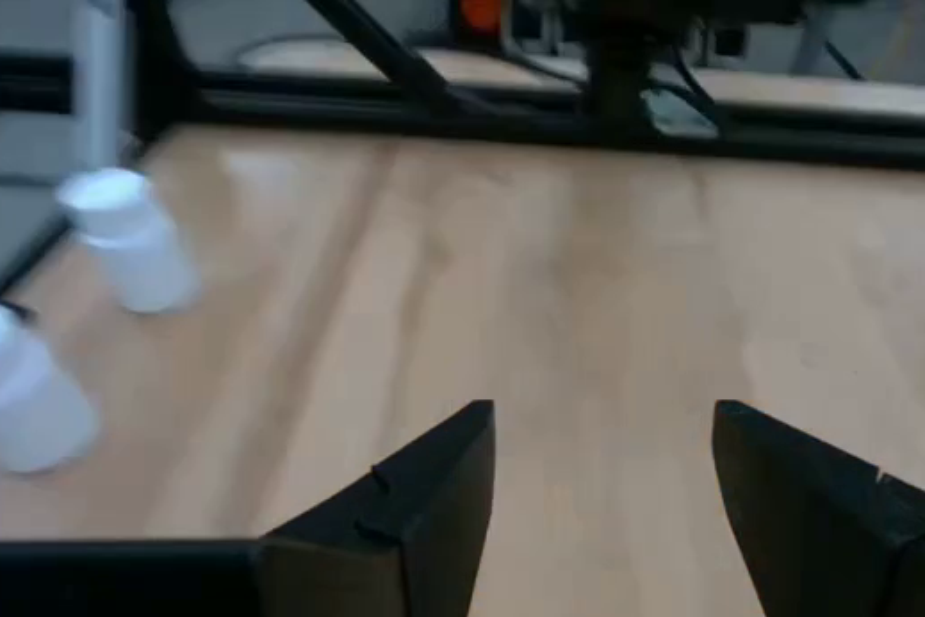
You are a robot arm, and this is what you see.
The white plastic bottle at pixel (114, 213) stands 70 mm high.
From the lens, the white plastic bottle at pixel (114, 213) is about 280 mm away.
